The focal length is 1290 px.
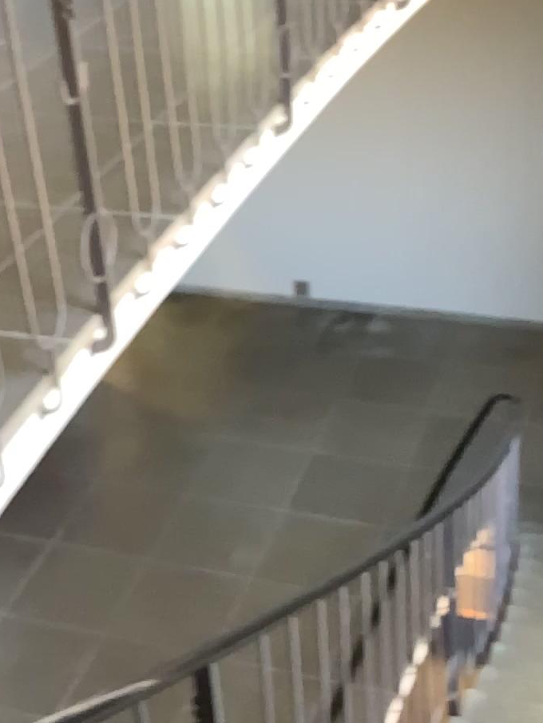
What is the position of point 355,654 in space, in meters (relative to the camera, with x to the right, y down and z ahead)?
(0.20, 0.70, 3.12)

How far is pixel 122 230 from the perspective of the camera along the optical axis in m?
3.58

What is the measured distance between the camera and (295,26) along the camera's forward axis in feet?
13.6

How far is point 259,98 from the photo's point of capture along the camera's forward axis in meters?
4.07

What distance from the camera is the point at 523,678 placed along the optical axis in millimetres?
4767

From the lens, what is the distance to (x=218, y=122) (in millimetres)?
3935

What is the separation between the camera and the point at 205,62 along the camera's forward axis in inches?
142

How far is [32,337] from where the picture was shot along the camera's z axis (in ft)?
10.2

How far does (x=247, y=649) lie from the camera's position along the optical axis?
2571 millimetres

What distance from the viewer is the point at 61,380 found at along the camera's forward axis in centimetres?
301
